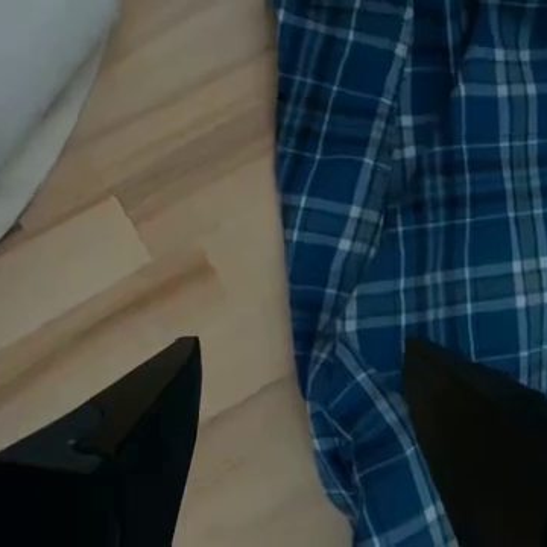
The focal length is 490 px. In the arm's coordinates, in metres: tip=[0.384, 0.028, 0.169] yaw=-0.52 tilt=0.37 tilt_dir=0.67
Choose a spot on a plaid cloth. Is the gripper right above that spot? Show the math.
Plaid cloth: pixel (511, 131)
Where the gripper would land: (240, 309)
Offset right in the picture ≈ 0.128 m
Offset up in the picture ≈ 0.090 m
Picture right, in the arm's axes = (cos(yaw), sin(yaw)) = (cos(-0.52), sin(-0.52)) = (0.868, -0.497)
Picture up, in the arm's axes = (-sin(yaw), cos(yaw)) = (0.497, 0.868)
Move = offset right × picture right + offset up × picture up = 0.128 × (0.868, -0.497) + 0.090 × (0.497, 0.868) = (0.156, 0.015) m
New position = tip + move = (0.384, 0.028) + (0.156, 0.015) = (0.540, 0.043) m
Distance to move = √(0.156² + 0.015²) = 0.157 m
Lined up (within 0.02 m)? 0.157 ≥ 0.02, so no
